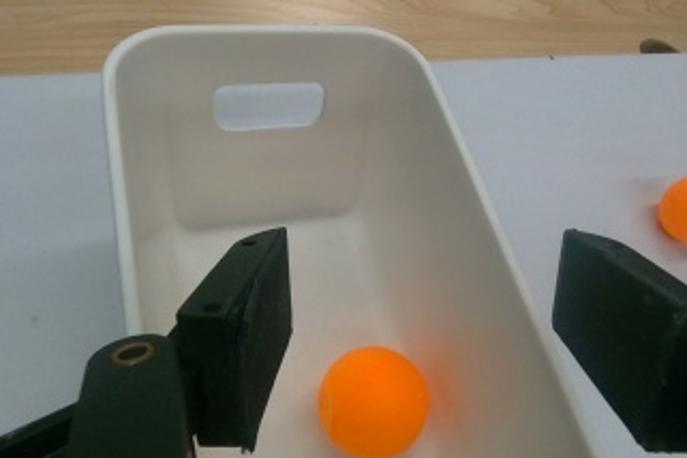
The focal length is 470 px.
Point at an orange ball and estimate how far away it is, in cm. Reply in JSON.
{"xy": [375, 403], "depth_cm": 16.5}
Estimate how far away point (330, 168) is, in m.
0.21
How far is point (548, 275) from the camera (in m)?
0.25
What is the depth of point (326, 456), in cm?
18.1
